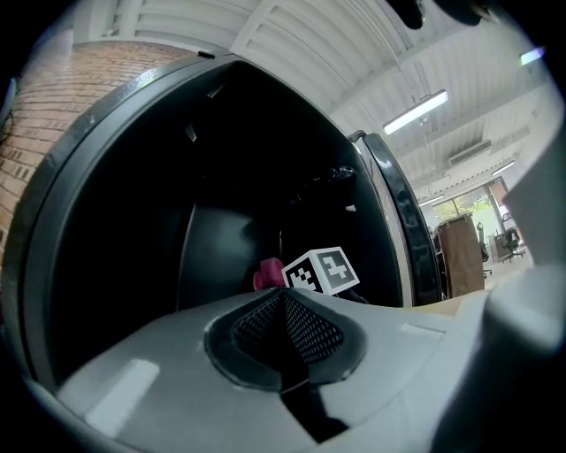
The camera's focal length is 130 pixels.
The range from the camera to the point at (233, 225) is 37 centimeters.
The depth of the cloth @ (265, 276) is 30 centimeters.
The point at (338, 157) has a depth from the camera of 29 centimeters.
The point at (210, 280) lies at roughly 29 centimeters from the camera.
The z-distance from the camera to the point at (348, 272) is 18 centimeters.
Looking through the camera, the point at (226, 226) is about 36 centimeters away.
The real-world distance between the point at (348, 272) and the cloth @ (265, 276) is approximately 19 centimeters.
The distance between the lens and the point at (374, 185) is 24 centimeters.
